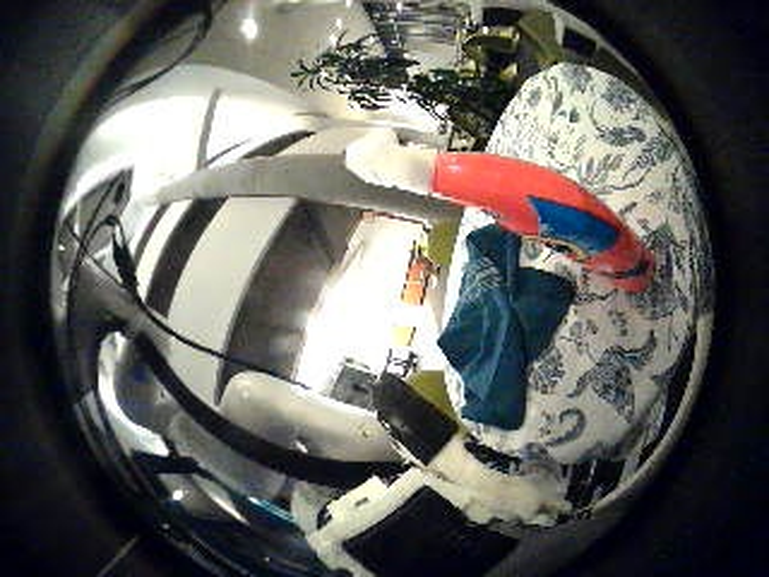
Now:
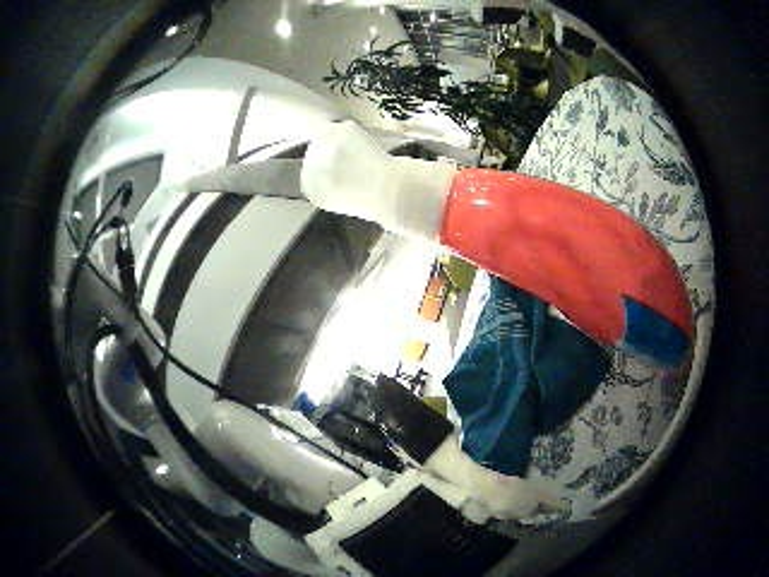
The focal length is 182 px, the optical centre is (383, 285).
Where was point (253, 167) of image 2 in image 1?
[224, 169]
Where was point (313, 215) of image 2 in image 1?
[290, 211]
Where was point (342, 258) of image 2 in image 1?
[322, 252]
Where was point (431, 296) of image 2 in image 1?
[412, 281]
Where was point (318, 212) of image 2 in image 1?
[295, 209]
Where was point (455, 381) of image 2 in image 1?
[447, 338]
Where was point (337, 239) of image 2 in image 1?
[315, 233]
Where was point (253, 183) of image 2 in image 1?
[227, 185]
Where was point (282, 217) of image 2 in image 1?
[260, 215]
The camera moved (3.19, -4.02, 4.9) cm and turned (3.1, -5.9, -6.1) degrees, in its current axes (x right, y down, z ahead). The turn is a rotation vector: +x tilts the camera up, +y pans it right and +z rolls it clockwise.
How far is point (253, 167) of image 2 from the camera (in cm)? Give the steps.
Match in image 1: (224, 169)
Lens distortion: too large to triangulate
Depth by eye: about 206.6 cm
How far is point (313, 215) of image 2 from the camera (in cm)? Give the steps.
Match in image 1: (290, 211)
Lens distortion: too large to triangulate
Depth by eye: about 198.3 cm
